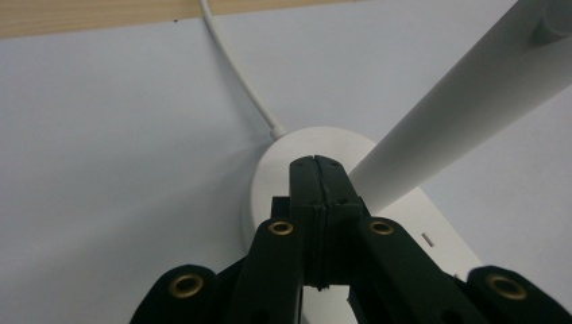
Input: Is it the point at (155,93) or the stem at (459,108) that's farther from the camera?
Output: The point at (155,93)
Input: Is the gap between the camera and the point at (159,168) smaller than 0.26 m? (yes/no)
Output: Yes
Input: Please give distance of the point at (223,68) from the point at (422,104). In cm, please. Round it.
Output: About 16 cm
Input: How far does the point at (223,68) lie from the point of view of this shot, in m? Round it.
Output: About 0.21 m
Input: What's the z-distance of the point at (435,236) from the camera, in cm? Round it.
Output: About 15 cm
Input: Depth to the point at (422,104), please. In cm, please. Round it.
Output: About 9 cm
